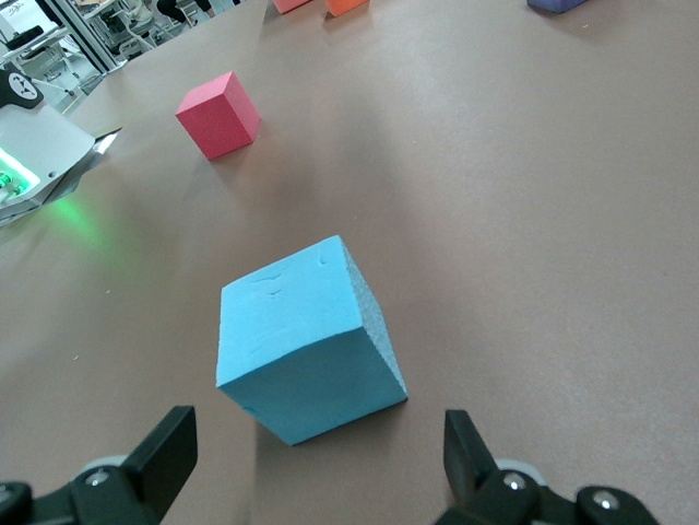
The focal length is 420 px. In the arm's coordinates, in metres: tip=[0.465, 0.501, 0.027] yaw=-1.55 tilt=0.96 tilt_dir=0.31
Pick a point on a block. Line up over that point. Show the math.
Block: at (309, 365)
Spot straight below the gripper: (357, 450)
Gap right in the picture: about 0.000 m
Gap up in the picture: about 0.016 m
Picture right, in the arm's axes = (cos(yaw), sin(yaw)) = (cos(-1.55), sin(-1.55)) = (0.021, -1.000)
Picture up, in the arm's axes = (-sin(yaw), cos(yaw)) = (1.000, 0.021)
Move = gap right * picture right + gap up * picture up = 0.000 * (0.021, -1.000) + 0.016 * (1.000, 0.021) = (0.016, 0.000) m
Goal = tip + move = (0.465, 0.501) + (0.016, 0.000) = (0.481, 0.501) m
Length of the move = sqrt(0.016^2 + 0.000^2) = 0.016 m
Already lined up (within 0.02 m)? 0.016 < 0.02, so yes
